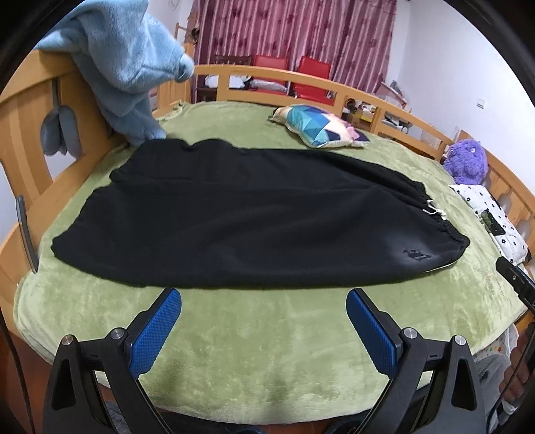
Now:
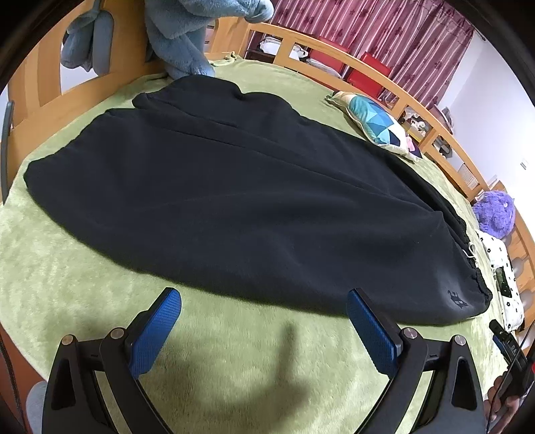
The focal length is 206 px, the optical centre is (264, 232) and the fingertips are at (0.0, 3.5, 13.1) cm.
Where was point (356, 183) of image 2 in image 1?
[287, 191]
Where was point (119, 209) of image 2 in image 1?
[123, 255]
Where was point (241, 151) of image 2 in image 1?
[193, 197]
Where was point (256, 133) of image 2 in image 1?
[203, 178]
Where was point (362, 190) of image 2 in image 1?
[292, 195]
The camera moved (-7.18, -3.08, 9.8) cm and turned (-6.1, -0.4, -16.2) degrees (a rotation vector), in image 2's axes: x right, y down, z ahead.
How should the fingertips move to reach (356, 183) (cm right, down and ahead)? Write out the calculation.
Same point in image 1: (287, 191)
Lens distortion: too large to triangulate
Depth by eye ≈ 29.1 cm
Right of the camera ≈ 14.3 cm
Down from the camera ≈ -7.6 cm
Offset = (right, down, depth) − fingertips = (14.3, -7.6, 29.1) − (0.0, 3.5, 13.1) = (14.3, -11.1, 16.0) cm
Would closing now pinch that exact spot? no
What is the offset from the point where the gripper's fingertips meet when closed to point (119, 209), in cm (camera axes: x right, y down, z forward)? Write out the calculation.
Same point in image 1: (123, 255)
Lens distortion: significant, but it mostly cancels in the depth
With the camera's turn undone = (123, 255) rotated by (6.1, 0.4, 16.2) degrees = (127, 193)
Shift in y = 193 − 209 = -16 px
Pixels from centre = 193 − 232 = -39 px
Depth = (focal length × move down − pixels from centre × move ahead) ÷ shift = (206 × (-3.08) − (-39) × 9.8) ÷ (-16) = (-634.48 − (-382.2)) ÷ (-16) = -252.28 ÷ (-16) = 15.8 cm
Right of the camera ≈ -13.7 cm
Down from the camera ≈ -2.2 cm
Offset = (right, down, depth) − fingertips = (-13.7, -2.2, 15.8) − (0.0, 3.5, 13.1) = (-13.7, -5.7, 2.7) cm
Would closing now pinch that exact spot? no
